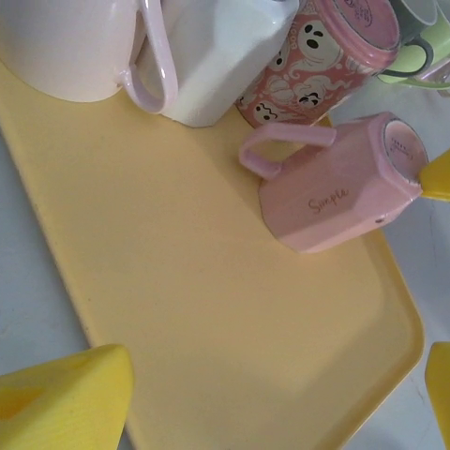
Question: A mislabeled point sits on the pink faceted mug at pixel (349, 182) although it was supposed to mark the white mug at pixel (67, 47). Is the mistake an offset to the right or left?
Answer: Right.

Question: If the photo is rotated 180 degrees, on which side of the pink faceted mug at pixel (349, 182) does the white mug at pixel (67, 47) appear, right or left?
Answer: Right.

